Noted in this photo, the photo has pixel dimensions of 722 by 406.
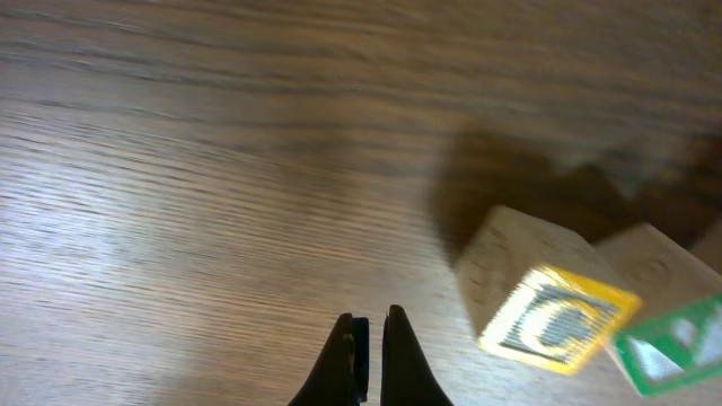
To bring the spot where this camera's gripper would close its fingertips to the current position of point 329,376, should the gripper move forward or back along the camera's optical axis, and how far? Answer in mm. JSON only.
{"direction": "back", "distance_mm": 30}

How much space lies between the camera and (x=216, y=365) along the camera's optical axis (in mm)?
144

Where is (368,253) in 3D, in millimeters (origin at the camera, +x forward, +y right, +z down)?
(119, 2, 16)

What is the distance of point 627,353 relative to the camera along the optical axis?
97 mm

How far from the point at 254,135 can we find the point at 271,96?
1.2 cm

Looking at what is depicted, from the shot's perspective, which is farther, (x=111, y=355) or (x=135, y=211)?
(x=111, y=355)

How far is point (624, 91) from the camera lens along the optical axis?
96 millimetres

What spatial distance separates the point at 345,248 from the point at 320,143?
35 mm

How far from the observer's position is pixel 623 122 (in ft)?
0.33

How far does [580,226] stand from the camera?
113mm

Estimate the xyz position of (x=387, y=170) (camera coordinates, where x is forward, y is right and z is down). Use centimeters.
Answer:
(10.7, 0.7, -1.0)

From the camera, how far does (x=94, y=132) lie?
10.4cm

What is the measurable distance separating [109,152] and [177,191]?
21mm

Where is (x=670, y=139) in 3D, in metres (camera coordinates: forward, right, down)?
(0.101, 0.086, -0.018)

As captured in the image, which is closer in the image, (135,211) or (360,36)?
(360,36)

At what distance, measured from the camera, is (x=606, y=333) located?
92 mm

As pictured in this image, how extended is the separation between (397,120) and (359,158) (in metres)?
0.01

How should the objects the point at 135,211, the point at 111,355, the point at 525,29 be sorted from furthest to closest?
the point at 111,355 > the point at 135,211 > the point at 525,29

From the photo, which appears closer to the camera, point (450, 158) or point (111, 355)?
point (450, 158)

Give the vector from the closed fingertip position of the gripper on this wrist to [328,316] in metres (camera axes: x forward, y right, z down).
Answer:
(0.036, -0.011, 0.007)

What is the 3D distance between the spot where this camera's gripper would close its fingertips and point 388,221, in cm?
3.5

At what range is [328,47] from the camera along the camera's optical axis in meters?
0.09

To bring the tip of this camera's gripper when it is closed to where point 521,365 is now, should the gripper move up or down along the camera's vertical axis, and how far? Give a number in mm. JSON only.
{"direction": "down", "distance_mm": 29}

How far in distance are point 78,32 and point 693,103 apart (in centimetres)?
16.2

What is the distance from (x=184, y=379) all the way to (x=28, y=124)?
0.11m

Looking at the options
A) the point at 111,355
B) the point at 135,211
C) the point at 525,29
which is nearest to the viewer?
the point at 525,29

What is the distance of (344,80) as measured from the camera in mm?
96
